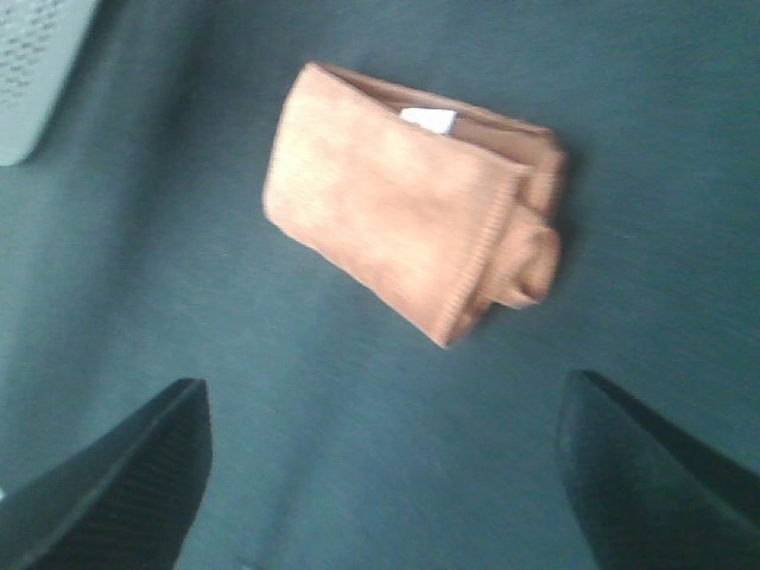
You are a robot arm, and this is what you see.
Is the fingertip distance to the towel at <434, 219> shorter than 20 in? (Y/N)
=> Y
